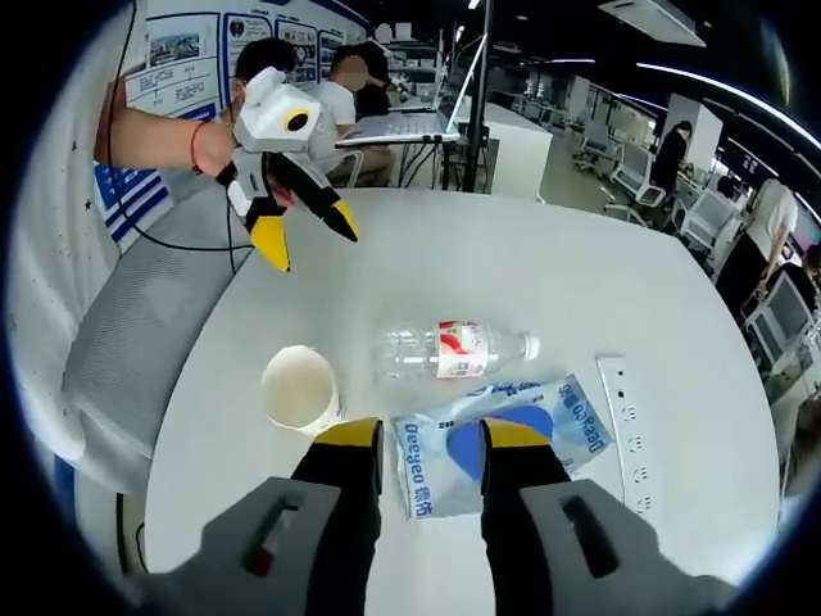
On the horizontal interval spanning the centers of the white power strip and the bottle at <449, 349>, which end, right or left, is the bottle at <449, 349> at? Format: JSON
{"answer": "left"}
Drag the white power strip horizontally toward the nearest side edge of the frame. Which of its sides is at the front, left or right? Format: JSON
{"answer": "right"}
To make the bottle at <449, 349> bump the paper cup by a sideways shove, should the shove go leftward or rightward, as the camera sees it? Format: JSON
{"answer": "leftward"}
